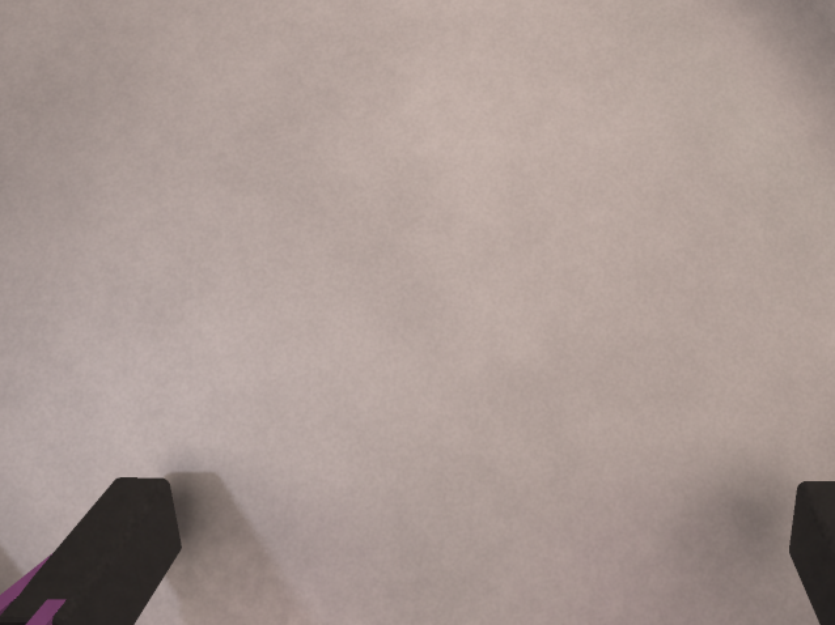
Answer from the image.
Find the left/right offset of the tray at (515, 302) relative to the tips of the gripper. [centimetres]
right: 0.5
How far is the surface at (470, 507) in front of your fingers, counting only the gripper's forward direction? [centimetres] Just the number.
1.0
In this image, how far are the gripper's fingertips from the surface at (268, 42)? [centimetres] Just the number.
10.0
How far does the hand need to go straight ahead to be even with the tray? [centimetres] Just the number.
2.9
